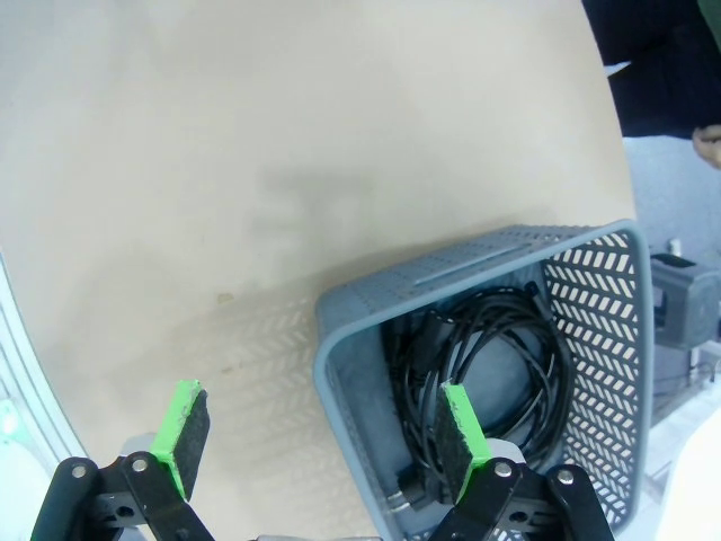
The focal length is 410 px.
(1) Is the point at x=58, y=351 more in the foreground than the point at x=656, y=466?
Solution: Yes
